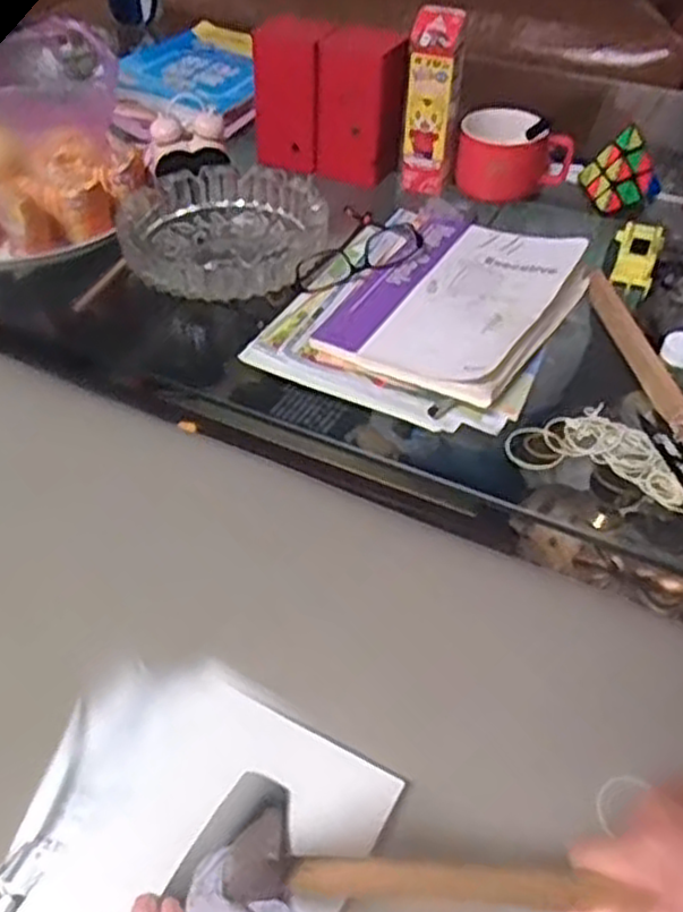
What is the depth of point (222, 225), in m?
0.81
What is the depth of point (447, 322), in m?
0.75
